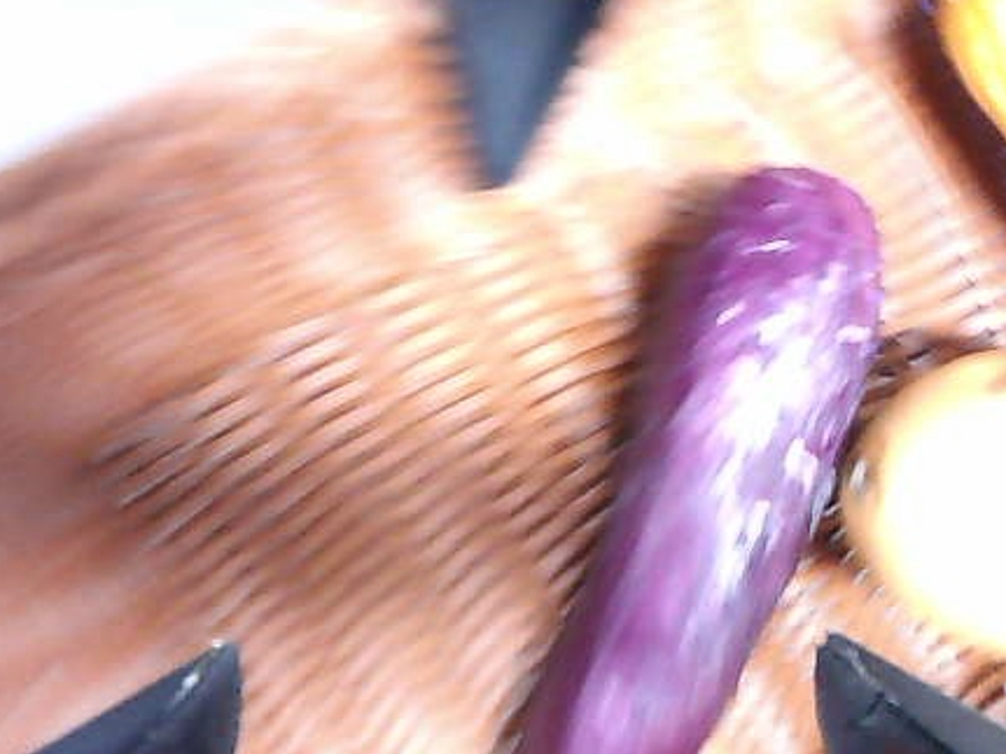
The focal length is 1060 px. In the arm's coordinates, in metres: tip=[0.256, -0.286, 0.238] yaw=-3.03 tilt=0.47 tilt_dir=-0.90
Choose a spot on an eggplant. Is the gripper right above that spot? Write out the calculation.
Eggplant: pixel (713, 526)
Spot straight below the gripper: (606, 624)
Error right in the image ≈ 0.019 m
Error up in the image ≈ 0.016 m
Image right, in the arm's axes = (cos(yaw), sin(yaw)) = (cos(-3.03), sin(-3.03)) = (-0.994, -0.111)
Image up, in the arm's axes = (-sin(yaw), cos(yaw)) = (0.111, -0.994)
Move = error right × image right + error up × image up = 0.019 × (-0.994, -0.111) + 0.016 × (0.111, -0.994) = (-0.017, -0.018) m
Goal = tip + move = (0.256, -0.286) + (-0.017, -0.018) = (0.239, -0.304) m
Distance to move = √((-0.017)² + (-0.018)²) = 0.025 m
Lined up (within 0.02 m)? 0.025 ≥ 0.02, so no
